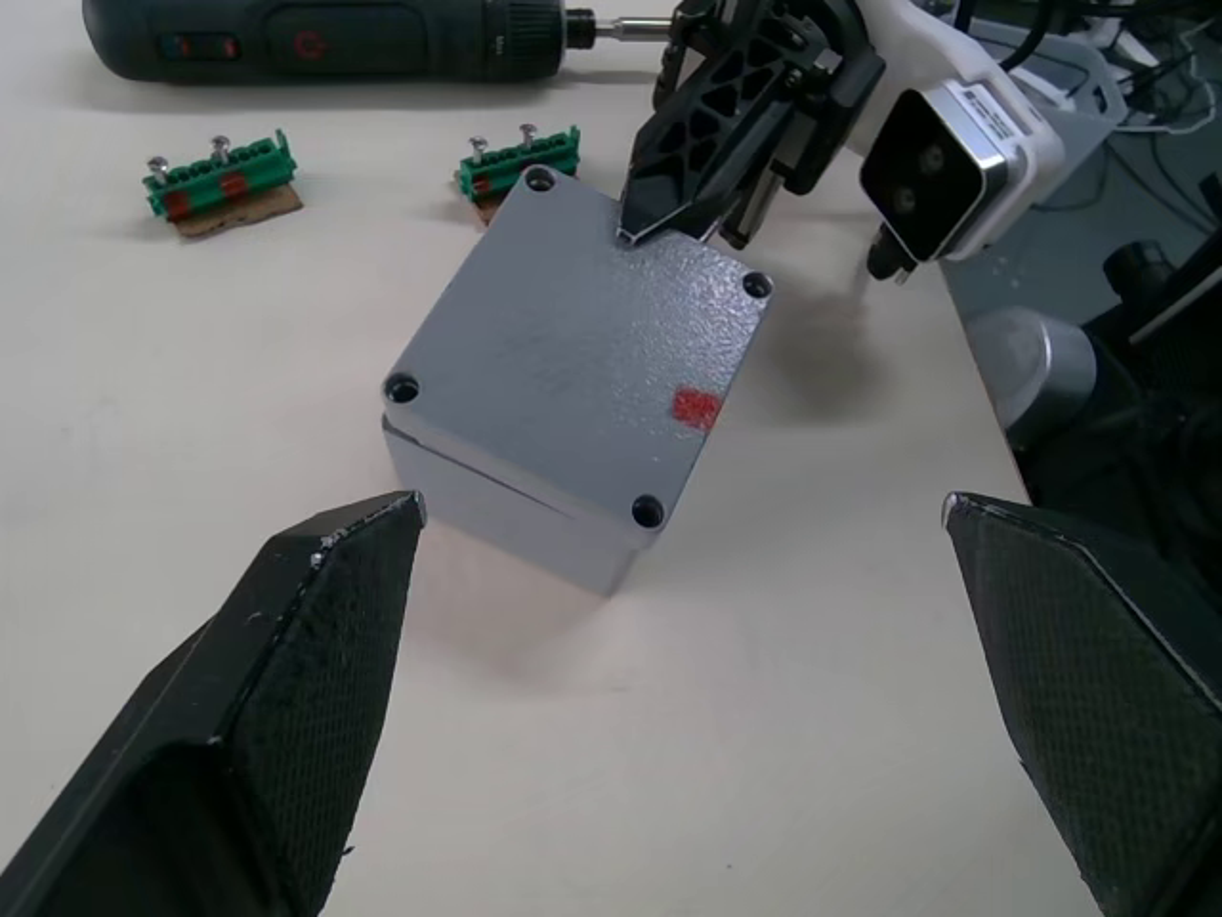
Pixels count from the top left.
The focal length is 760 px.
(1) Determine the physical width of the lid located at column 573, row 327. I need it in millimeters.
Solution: 68 millimeters
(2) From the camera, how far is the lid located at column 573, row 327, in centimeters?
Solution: 17.5 centimeters
